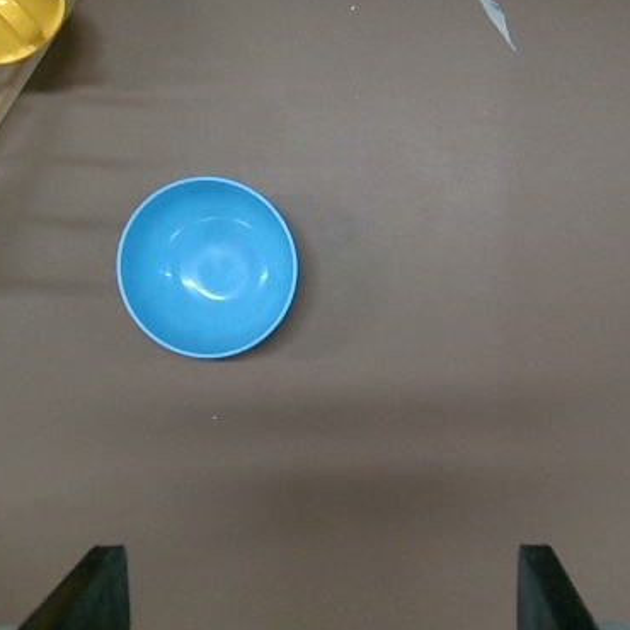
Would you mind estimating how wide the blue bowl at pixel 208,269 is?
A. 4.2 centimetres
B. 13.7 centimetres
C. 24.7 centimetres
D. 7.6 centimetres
B.
